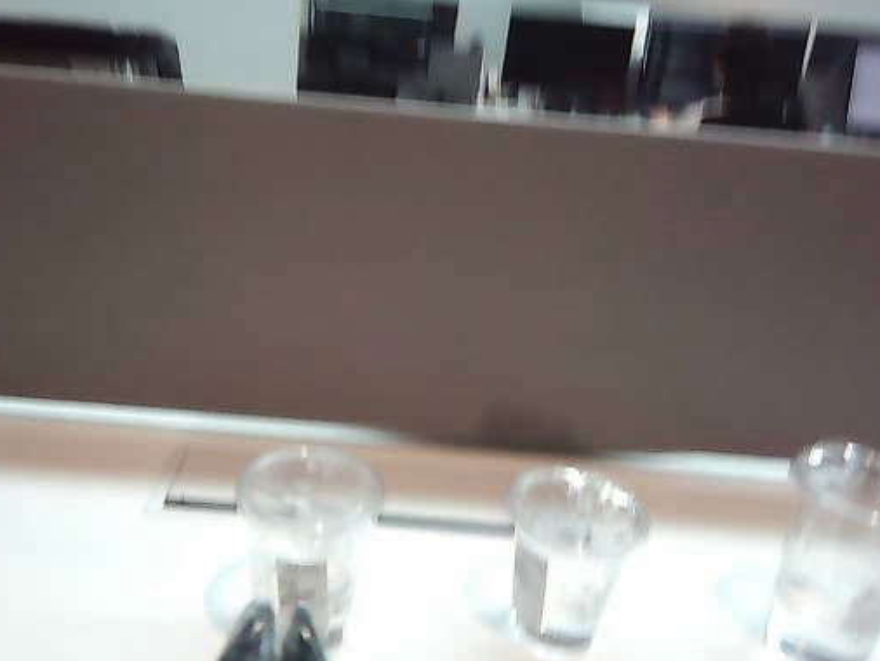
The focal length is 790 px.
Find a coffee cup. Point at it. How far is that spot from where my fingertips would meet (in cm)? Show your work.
Where the fingertips would meet: at (280, 636), depth ≈ 9.5 cm
Coffee cup: at (573, 559), depth ≈ 51.3 cm
Ahead = object depth - fingertip depth = 51.3 - 9.5 = 41.8 cm
Right of the fingertips ≈ 14.9 cm
Down from the fingertips ≈ 11.7 cm
Distance = √(ahead² + right² + down²) = √(41.8² + 14.9² + 11.7²) = 45.9 cm
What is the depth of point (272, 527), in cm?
48.7
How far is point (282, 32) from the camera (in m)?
2.316
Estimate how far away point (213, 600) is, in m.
0.587
